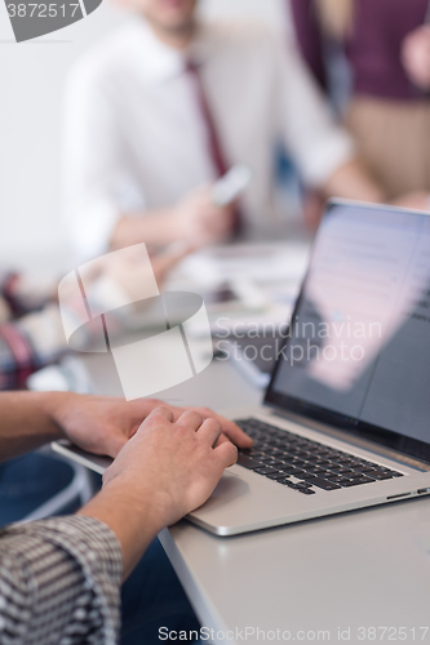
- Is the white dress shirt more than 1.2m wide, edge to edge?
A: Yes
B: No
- B
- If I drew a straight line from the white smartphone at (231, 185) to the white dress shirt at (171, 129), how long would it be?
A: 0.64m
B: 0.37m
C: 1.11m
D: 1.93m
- B
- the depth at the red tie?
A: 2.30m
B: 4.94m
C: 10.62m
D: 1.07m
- A
